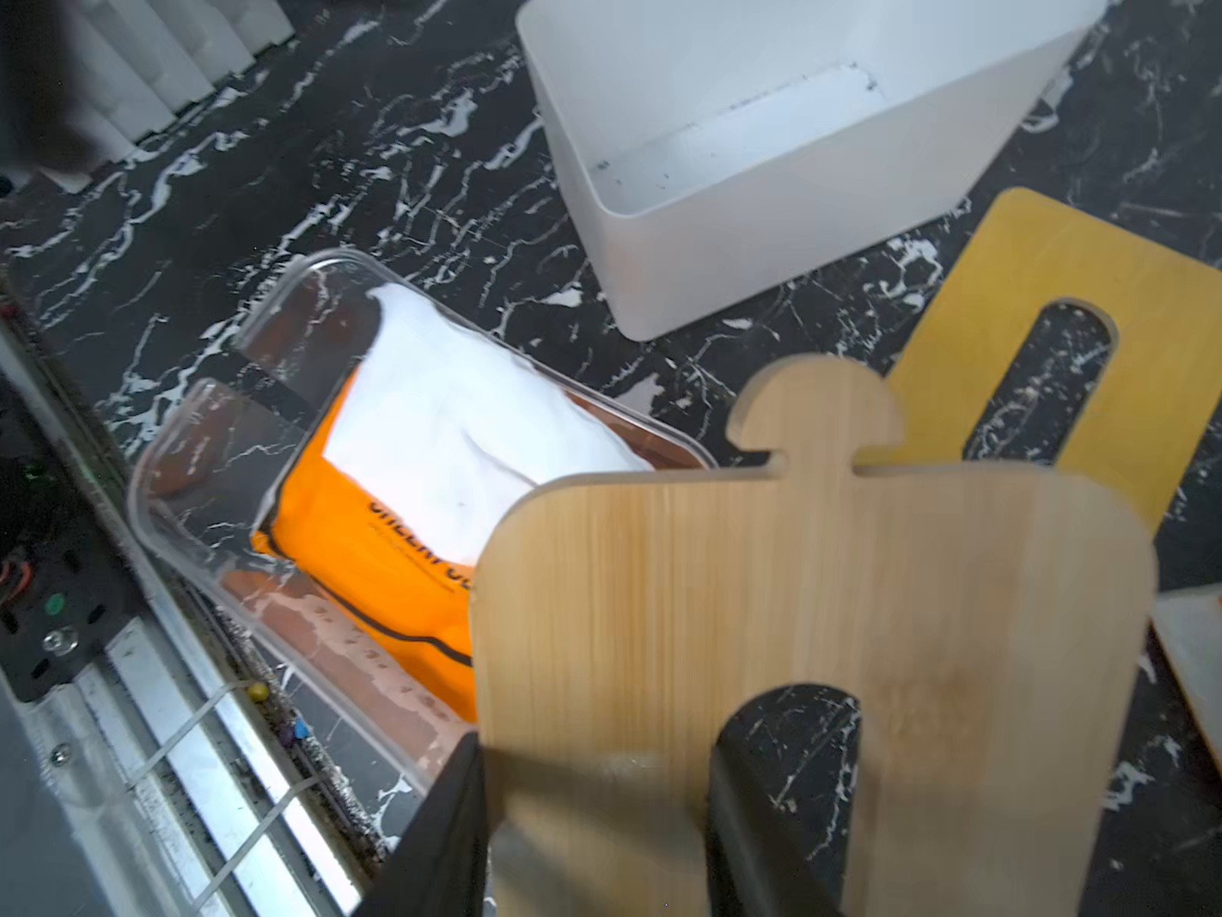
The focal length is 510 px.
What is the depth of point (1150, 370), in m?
0.248
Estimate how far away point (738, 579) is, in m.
0.096
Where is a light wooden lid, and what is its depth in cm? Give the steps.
Pixel: (815, 587)
Edge pixels: (472, 635), (1145, 635)
Size in pixels = 1145 - 472 = 673 px
True size ~ 12.3 cm
Depth = focal length * true size / size in pixels = 510 * 12.3 / 673 = 9.3 cm
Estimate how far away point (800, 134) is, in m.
0.316
